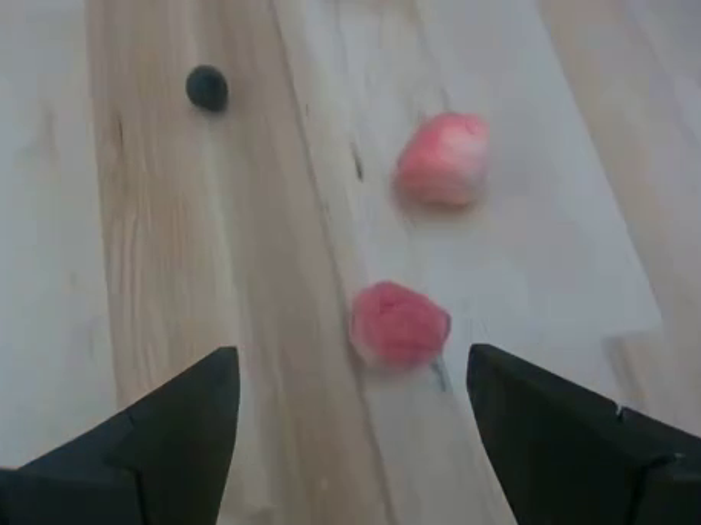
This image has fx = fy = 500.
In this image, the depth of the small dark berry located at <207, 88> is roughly one hundred eighty millimetres.
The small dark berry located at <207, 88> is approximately fifteen millimetres in width.
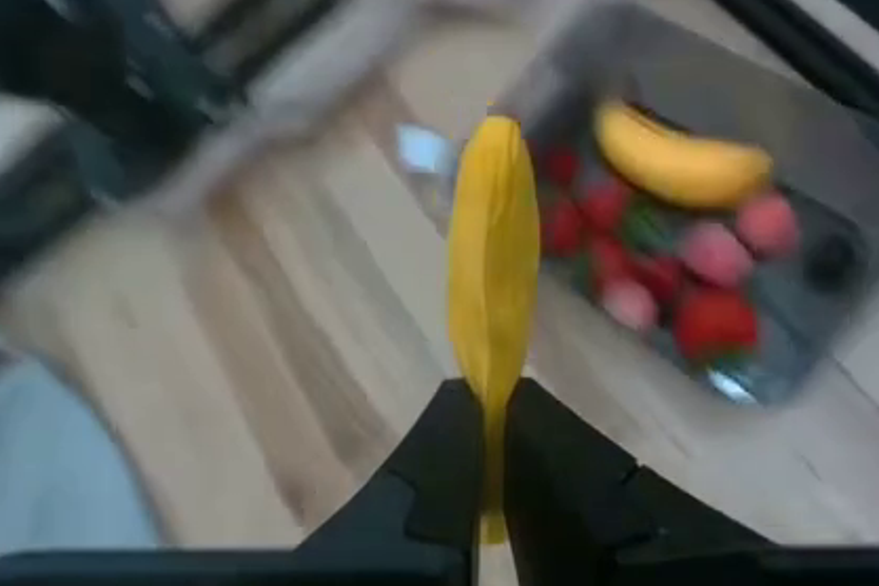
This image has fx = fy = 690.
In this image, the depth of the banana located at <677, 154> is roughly three hundred seventy-three millimetres.
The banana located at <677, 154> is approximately thirty-nine millimetres in width.
